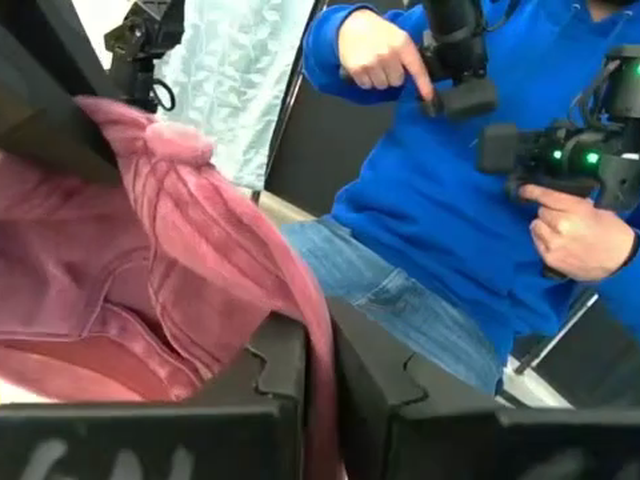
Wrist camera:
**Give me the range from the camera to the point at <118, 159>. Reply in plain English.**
Measured from the camera, the point at <118, 159> is 11.4 cm away.

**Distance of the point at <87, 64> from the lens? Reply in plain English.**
Along the camera's viewing axis, the point at <87, 64> is 11.8 cm out.

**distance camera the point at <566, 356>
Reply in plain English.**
The depth of the point at <566, 356> is 194.6 cm.

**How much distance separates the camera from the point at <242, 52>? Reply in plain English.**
Seen from the camera, the point at <242, 52> lies at a depth of 214.3 cm.

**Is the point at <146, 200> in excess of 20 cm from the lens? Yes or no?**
no

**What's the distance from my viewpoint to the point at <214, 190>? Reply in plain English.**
Looking through the camera, the point at <214, 190> is about 9.3 cm away.

